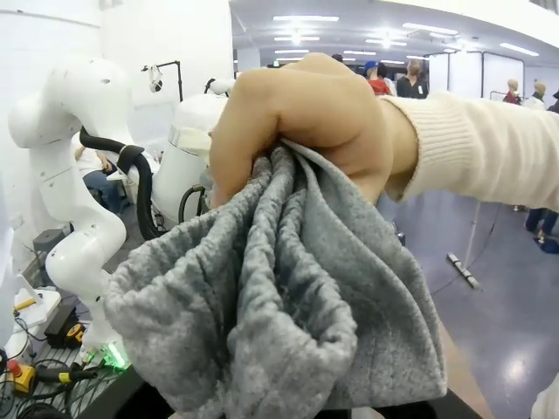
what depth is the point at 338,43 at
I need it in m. 5.33 meters
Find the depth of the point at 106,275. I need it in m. 0.69 meters
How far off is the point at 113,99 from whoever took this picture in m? 0.47 meters
